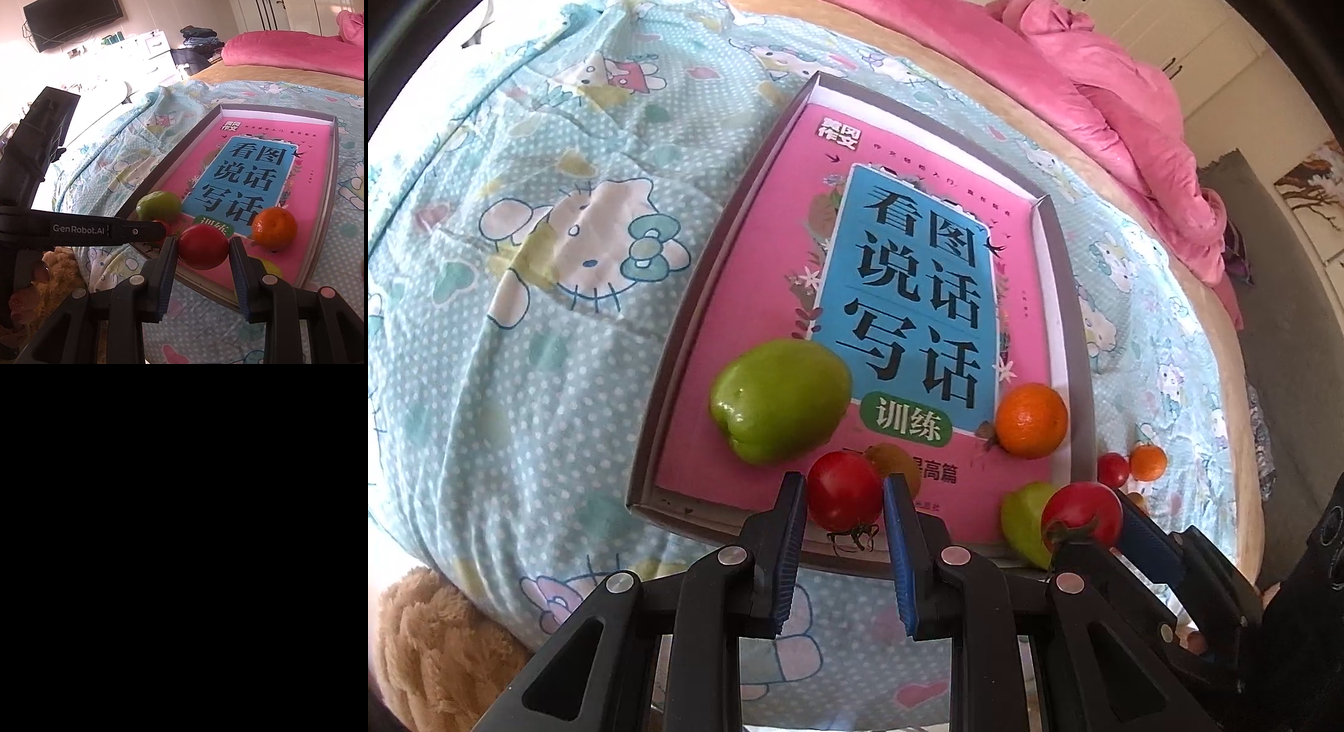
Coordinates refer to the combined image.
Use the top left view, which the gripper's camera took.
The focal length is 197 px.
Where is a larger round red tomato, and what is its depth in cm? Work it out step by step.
Pixel: (203, 247)
Edge pixels: (178, 247), (228, 247)
Span in pixels = 228 - 178 = 50 px
Actual span ≈ 3.0 cm
Distance = focal length * actual span / span in pixels = 197 * 3.0 / 50 = 11.8 cm
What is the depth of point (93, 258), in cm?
23.6
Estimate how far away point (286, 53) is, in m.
0.546
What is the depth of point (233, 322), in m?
0.148
